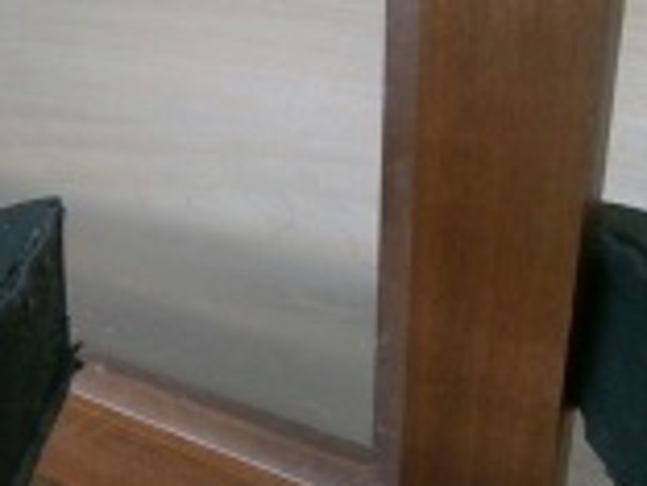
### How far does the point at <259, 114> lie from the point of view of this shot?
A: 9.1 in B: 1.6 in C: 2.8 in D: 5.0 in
A

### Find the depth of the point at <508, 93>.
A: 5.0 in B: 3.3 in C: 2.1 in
B

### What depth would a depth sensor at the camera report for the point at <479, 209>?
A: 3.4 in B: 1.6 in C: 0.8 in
A

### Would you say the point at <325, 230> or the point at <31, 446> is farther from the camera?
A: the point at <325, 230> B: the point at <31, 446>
A

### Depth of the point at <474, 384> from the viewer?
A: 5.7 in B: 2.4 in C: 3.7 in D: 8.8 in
C

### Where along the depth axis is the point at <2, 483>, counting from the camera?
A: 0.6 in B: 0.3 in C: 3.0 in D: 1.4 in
C

